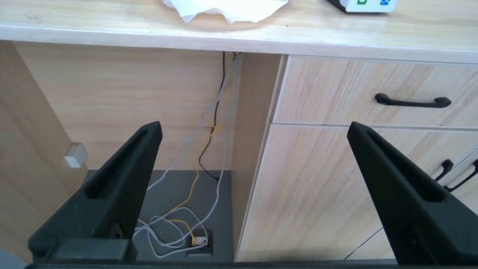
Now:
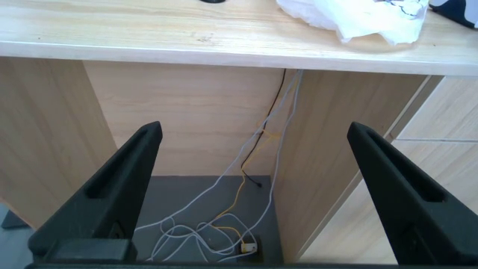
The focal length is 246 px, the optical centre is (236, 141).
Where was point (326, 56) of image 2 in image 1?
[161, 35]
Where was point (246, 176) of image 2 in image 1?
[202, 171]
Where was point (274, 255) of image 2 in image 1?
[224, 249]
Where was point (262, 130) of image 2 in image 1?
[213, 124]
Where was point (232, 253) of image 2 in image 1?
[182, 246]
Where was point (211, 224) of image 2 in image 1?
[164, 217]
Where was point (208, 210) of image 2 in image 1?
[163, 203]
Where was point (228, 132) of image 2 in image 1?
[180, 125]
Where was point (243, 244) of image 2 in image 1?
[194, 237]
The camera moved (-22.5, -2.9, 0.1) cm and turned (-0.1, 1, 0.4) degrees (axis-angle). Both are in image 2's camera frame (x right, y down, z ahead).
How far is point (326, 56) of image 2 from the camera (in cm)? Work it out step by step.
In image 1: (161, 35)
Lens distortion: small
Without the rotation = (161, 35) rotated by (0.1, -1, -0.4) degrees = (155, 34)
Disparity in x = 155 - 326 = -171 px
Pixels from centre = 155 - 236 = -81 px
Depth = (focal length · move right - pixels from centre · move ahead) / disparity = (246 · (-22.5) - (-81) · 0.1) / (-171) = (-5535 - (-8.1)) / (-171) = -5526.9 / (-171) = 32.3 cm
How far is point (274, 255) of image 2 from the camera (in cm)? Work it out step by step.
In image 1: (224, 249)
Lens distortion: small
Without the rotation = (224, 249) rotated by (0.1, -1, -0.4) degrees = (220, 249)
Disparity in x = 220 - 274 = -54 px
Pixels from centre = 220 - 236 = -16 px
Depth = (focal length · move right - pixels from centre · move ahead) / disparity = (246 · (-22.5) - (-16) · 0.1) / (-54) = (-5535 - (-1.6)) / (-54) = -5533.4 / (-54) = 102.5 cm
